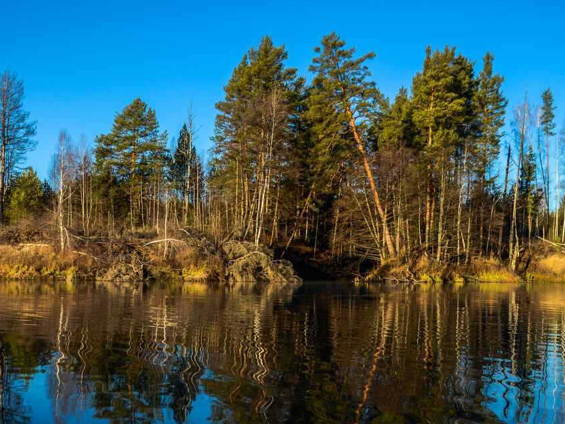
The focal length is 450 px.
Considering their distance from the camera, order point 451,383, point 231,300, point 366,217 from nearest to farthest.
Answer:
point 451,383, point 231,300, point 366,217

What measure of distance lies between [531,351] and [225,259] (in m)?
24.7

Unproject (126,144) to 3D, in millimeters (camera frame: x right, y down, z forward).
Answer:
(-17329, -7493, 49044)

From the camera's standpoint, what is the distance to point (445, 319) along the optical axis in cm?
1416

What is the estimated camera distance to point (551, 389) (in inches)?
267

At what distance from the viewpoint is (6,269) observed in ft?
91.5

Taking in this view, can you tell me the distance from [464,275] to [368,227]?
27.2 ft

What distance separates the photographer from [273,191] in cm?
4216

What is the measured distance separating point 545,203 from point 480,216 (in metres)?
18.5

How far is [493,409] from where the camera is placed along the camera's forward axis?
572 cm

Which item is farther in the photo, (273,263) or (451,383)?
(273,263)

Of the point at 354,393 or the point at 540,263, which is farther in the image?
the point at 540,263

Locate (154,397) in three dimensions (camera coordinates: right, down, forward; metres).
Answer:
(-1.63, 2.35, 5.57)

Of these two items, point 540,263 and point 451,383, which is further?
point 540,263

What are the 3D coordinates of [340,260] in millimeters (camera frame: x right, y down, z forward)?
(5286, 4460, 42133)

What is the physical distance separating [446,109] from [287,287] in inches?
858

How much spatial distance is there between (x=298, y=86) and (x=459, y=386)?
4156 cm

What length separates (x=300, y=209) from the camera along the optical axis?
4553 cm

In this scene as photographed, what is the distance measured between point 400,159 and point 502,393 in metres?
29.8

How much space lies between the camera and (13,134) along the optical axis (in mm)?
38275

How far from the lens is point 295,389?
6.11 meters

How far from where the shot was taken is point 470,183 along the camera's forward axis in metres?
41.3

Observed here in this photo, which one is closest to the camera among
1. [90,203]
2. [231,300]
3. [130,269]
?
[231,300]
